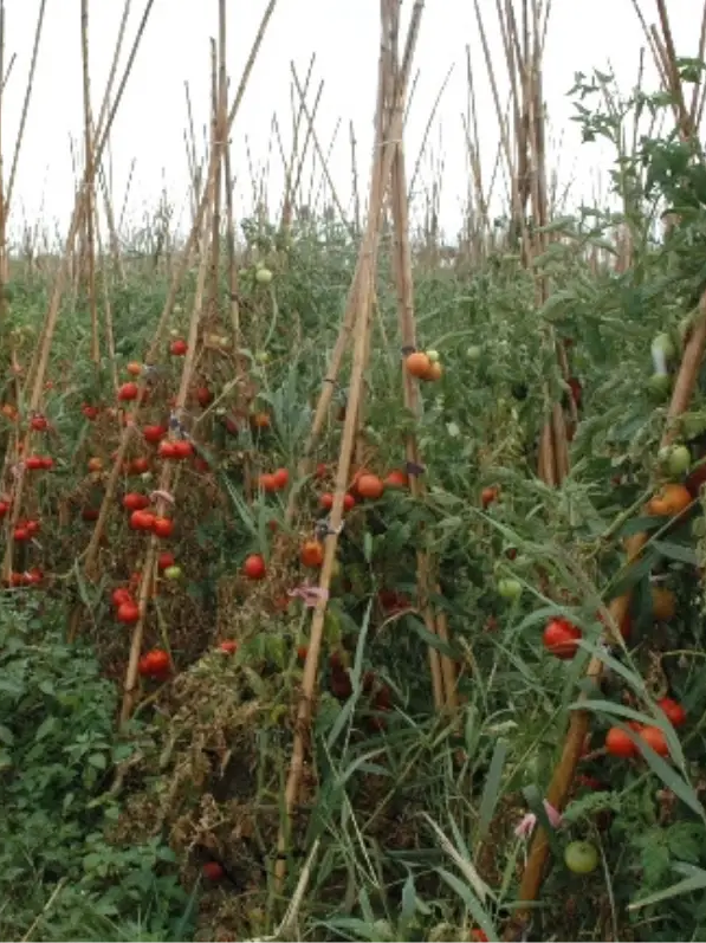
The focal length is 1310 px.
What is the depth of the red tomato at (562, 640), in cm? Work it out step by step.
Edge pixels: (561, 617), (561, 658)
Real size ≈ 5.3 cm
Size in the image = 658 − 617 = 41 px
Distance from the camera = focal length × real size / size in the image = 1310 × 5.3 / 41 = 169.3 cm
